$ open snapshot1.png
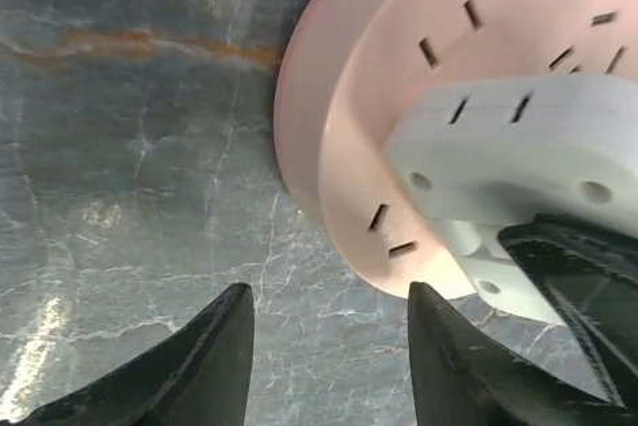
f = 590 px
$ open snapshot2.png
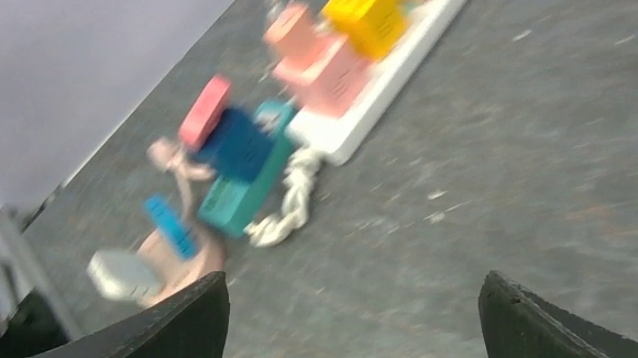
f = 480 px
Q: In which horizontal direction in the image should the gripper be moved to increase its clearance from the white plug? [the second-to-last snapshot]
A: left
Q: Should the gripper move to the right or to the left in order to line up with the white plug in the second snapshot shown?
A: left
